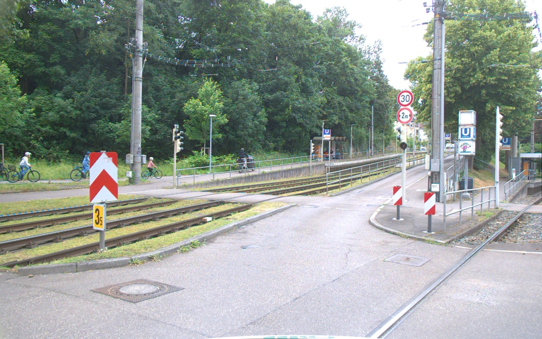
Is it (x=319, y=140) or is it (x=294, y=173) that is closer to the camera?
(x=294, y=173)

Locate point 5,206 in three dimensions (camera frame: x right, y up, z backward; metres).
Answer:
(-8.90, -1.26, -15.02)

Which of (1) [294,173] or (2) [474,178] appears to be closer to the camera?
(2) [474,178]

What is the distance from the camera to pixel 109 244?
363 inches

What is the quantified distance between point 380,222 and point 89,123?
34604 mm

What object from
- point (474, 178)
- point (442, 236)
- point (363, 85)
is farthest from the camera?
point (363, 85)

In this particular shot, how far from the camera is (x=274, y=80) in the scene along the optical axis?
50054 millimetres

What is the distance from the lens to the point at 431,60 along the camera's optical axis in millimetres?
19713

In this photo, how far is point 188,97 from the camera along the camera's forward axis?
39163 millimetres

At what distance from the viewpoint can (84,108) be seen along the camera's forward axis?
36968mm

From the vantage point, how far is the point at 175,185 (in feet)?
78.7

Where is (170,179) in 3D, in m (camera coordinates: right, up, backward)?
(-6.49, -0.77, -28.21)

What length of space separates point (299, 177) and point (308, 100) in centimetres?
1502

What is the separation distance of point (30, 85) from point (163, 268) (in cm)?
4286

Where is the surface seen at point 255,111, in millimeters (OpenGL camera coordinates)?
(-1925, 5101, -44393)

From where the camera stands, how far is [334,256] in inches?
317

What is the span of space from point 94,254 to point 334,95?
166 ft

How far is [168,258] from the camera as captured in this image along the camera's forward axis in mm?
7198

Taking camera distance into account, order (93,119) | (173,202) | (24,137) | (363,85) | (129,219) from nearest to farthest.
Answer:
(129,219) < (173,202) < (24,137) < (93,119) < (363,85)

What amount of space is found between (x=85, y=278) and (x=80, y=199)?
1311 cm

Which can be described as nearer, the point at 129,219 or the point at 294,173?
the point at 129,219

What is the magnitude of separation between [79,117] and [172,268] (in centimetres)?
3423

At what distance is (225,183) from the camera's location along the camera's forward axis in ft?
95.1
